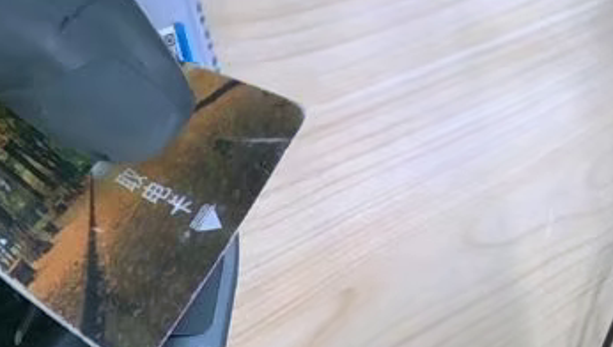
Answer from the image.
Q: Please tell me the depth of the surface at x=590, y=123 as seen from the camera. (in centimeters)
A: Approximately 41.5 centimeters.
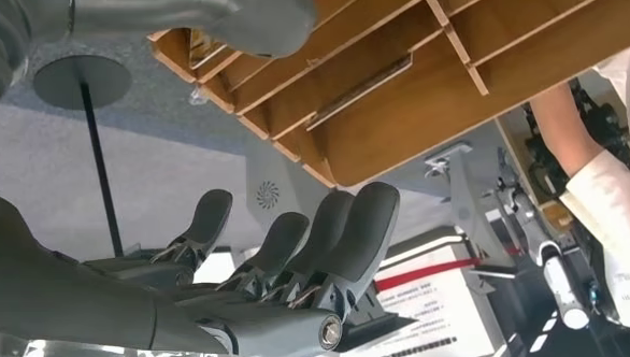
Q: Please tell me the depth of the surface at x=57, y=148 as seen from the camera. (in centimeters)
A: Approximately 163.9 centimeters.
